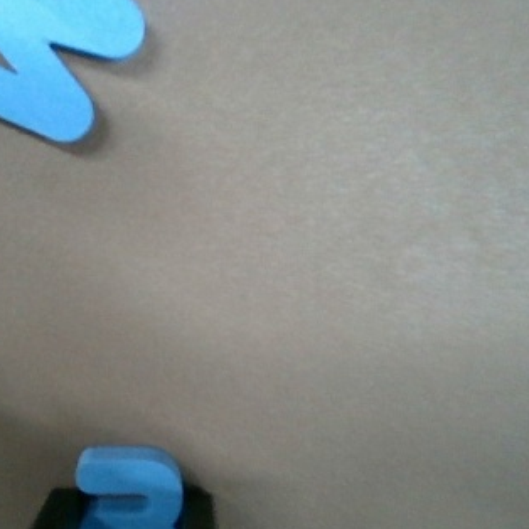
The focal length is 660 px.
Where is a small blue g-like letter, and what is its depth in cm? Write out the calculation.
Position in the image: (133, 482)
Edge pixels: (81, 524), (176, 524)
Apparent size = 176 − 81 = 95 px
Physical size ≈ 2.2 cm
Distance from the camera = focal length × physical size ÷ apparent size = 660 × 2.2 ÷ 95 = 15.3 cm
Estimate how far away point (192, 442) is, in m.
0.152
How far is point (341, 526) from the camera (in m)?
0.158
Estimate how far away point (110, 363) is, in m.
0.148
